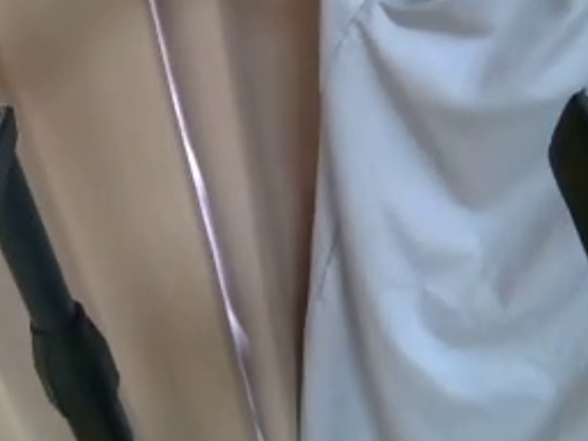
Tell me the distance from the viewpoint to point column 534, row 373. Report lengths in m.
=> 0.457
what depth is point column 389, row 86 at
Report lengths in m.
=> 0.352
quick q: point column 442, row 115 farther from cam than point column 430, row 262?
=> no
From where this photo was taken, how far away is point column 3, row 8? Report lengths in m.
=> 0.449
the depth at point column 435, row 345? Report lengths in m.
=> 0.452
What depth does the camera see point column 350, row 187 at? Report lengths in m.
=> 0.397
